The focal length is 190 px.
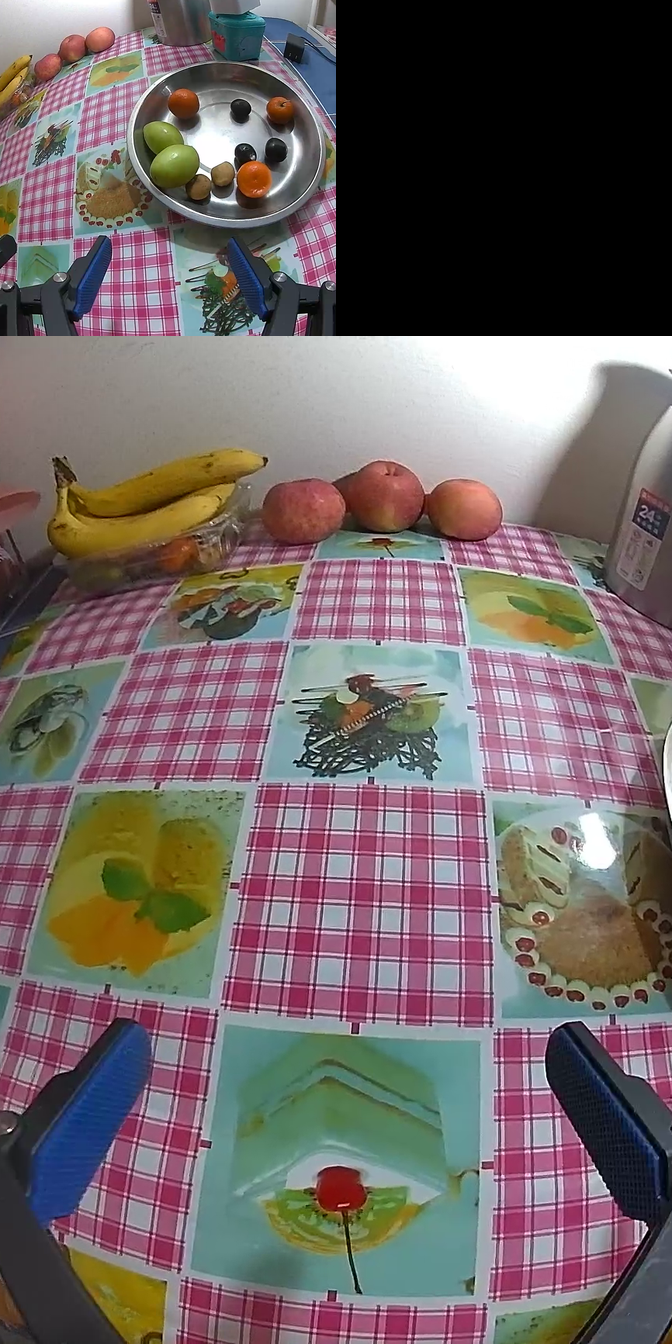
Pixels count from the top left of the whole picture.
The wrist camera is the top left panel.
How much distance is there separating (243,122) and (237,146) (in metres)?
0.057

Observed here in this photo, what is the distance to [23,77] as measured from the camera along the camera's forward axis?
1.241 feet

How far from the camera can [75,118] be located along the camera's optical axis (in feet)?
1.004

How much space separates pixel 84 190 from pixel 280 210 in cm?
23.0

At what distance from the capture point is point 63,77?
0.391 meters

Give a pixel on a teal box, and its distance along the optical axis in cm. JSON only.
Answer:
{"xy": [237, 36], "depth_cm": 24.4}

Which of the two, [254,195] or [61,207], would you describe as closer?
[254,195]

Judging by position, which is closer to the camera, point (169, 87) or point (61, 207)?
point (61, 207)

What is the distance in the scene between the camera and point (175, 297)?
150 millimetres

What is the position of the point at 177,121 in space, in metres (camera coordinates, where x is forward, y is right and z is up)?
(0.253, 0.013, 0.062)

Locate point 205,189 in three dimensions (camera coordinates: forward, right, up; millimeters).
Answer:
(189, 37, -21)

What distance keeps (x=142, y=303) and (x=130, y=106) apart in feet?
0.864

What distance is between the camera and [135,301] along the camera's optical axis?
0.155 m

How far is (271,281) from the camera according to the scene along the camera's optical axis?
0.204ft

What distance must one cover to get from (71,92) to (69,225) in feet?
0.899

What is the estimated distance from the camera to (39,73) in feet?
1.253

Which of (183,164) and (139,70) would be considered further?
(139,70)

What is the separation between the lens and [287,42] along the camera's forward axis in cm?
25.7
